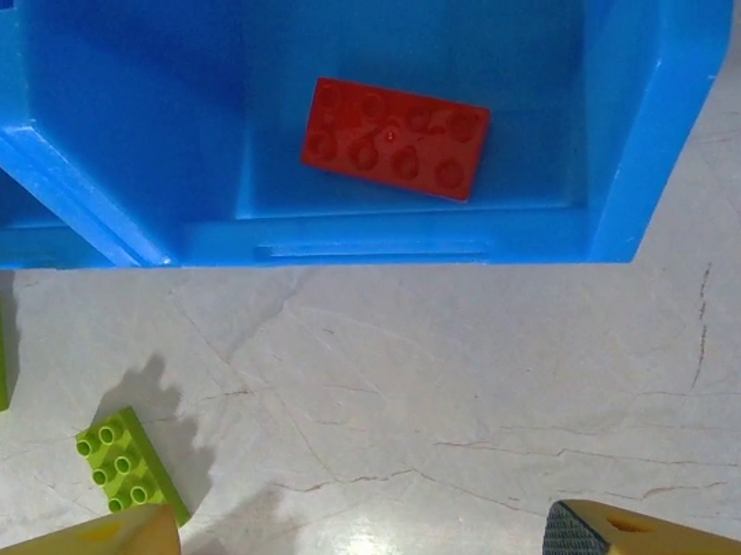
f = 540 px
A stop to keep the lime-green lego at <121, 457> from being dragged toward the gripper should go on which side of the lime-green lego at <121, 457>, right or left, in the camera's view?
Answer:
right
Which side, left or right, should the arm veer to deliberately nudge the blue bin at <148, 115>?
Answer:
left
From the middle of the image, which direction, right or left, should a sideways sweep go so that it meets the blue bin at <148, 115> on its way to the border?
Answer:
left
